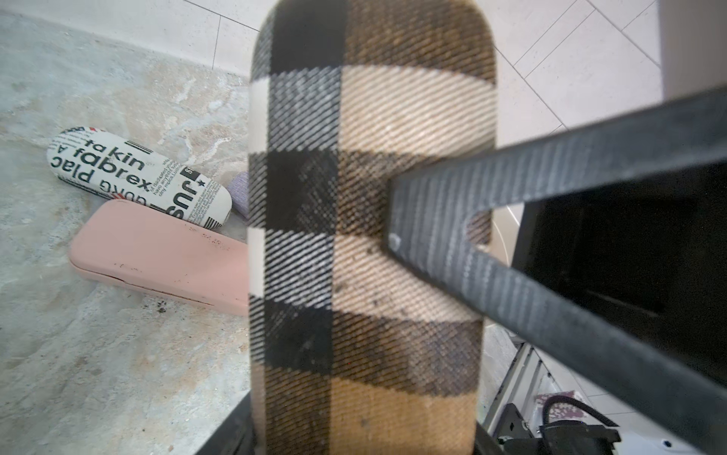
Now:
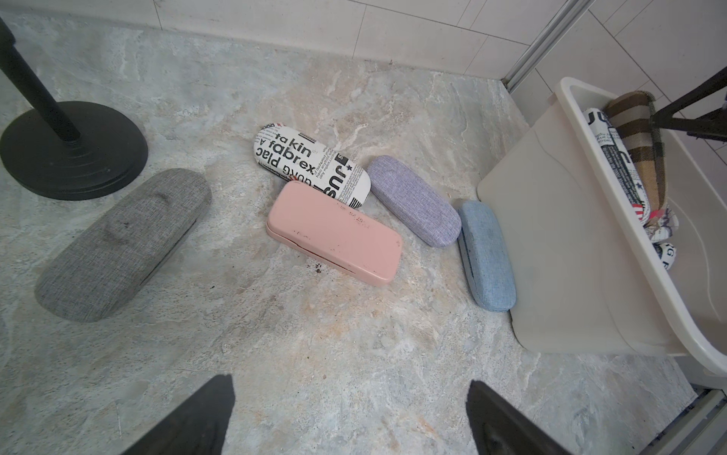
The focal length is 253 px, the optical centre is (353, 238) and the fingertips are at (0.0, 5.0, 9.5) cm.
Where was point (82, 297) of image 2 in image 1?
out of view
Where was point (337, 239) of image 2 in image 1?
[183, 268]
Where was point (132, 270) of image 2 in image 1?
out of view
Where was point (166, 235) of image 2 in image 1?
out of view
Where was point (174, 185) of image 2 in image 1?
out of view
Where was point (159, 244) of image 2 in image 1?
out of view
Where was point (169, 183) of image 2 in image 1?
out of view
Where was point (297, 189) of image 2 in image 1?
[116, 210]
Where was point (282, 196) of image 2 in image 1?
[93, 220]
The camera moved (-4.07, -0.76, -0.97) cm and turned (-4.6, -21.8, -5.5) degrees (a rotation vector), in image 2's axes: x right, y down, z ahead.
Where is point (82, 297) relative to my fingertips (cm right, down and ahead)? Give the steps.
In image 1: out of view, so can't triangulate
Depth ≈ 20.1 cm
Right of the camera ≈ -21.5 cm
Down from the camera ≈ 4.3 cm
Offset = (right, down, depth) - fingertips = (-21.5, 4.3, 20.1) - (0.0, 5.0, 9.5) = (-21.5, -0.7, 10.6) cm
Would the fingertips close on that exact spot? no
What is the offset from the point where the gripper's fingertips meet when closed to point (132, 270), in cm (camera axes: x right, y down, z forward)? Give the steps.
In image 1: out of view, so can't triangulate
Depth ≈ 21.8 cm
Right of the camera ≈ -19.0 cm
Down from the camera ≈ 2.5 cm
Offset = (right, down, depth) - fingertips = (-19.0, 2.5, 21.8) - (0.0, 5.0, 9.5) = (-19.0, -2.5, 12.3) cm
Would the fingertips close on that exact spot? no
